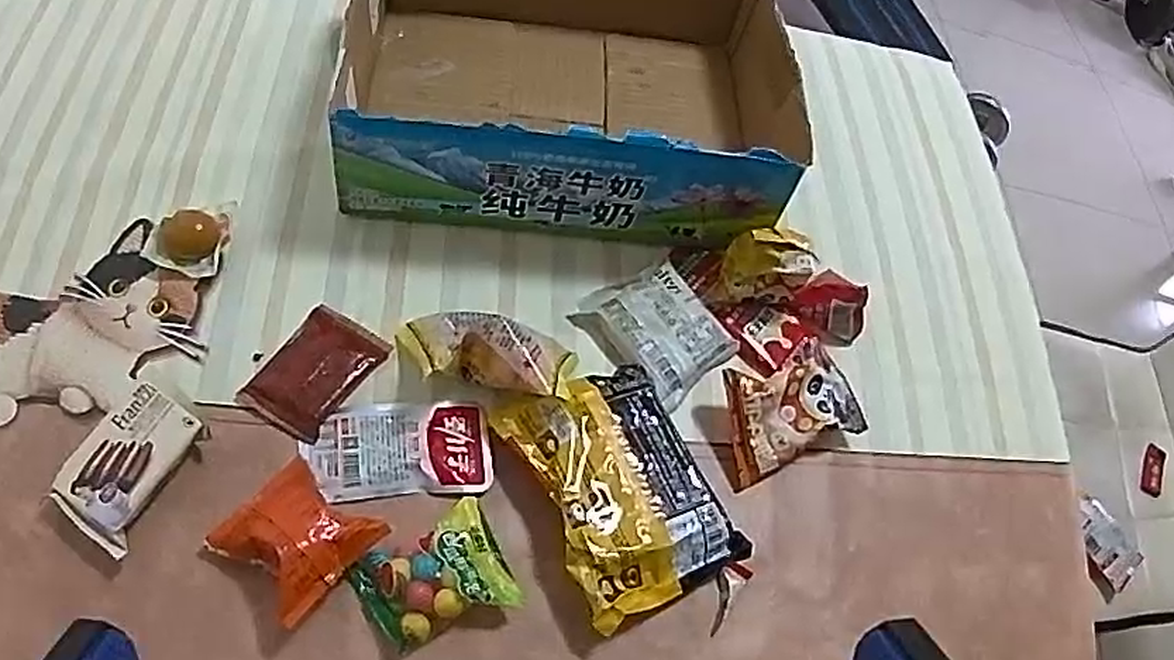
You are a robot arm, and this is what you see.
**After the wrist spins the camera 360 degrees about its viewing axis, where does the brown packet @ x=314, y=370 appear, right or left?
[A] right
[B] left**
B

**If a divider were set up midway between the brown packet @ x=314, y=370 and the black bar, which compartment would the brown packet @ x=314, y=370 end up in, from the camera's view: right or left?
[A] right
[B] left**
B

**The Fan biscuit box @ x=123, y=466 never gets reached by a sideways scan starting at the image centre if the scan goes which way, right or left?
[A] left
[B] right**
B

